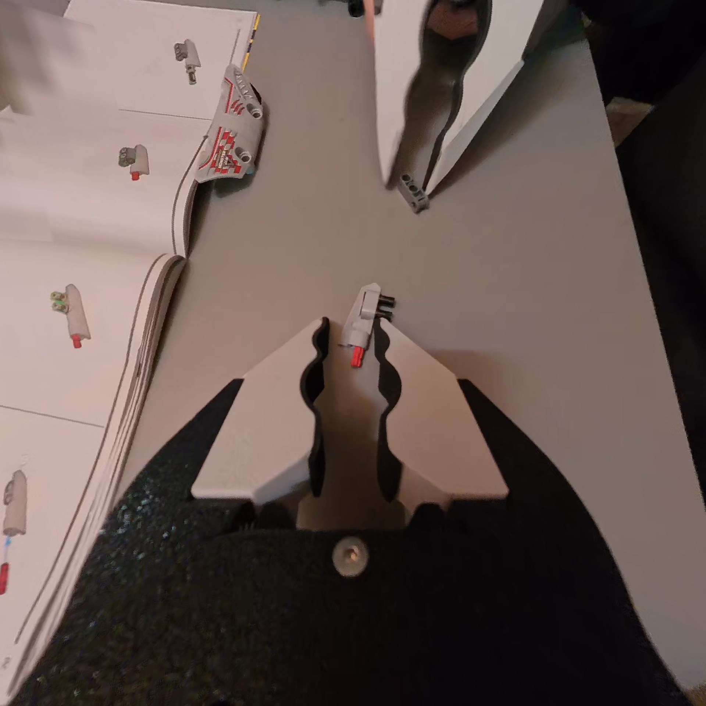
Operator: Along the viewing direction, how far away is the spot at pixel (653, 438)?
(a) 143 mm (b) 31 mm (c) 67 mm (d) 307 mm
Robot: a
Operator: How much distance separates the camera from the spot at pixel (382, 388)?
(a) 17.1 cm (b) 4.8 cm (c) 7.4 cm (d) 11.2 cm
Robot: d
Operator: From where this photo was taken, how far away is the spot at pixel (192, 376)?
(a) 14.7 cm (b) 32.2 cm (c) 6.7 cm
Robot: a
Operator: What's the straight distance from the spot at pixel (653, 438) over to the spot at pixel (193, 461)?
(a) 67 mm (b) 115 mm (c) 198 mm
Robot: c
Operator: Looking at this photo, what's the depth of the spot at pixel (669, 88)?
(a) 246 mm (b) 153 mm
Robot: a
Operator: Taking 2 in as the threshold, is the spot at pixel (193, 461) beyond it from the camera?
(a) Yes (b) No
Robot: a
